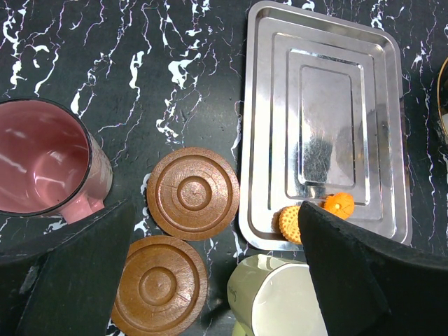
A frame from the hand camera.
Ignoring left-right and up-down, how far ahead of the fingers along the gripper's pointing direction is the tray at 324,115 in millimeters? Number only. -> 233
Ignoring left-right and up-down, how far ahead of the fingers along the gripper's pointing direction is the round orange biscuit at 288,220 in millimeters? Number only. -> 88
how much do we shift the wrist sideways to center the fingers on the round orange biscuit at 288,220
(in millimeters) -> 87 to the right
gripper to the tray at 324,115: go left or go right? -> right
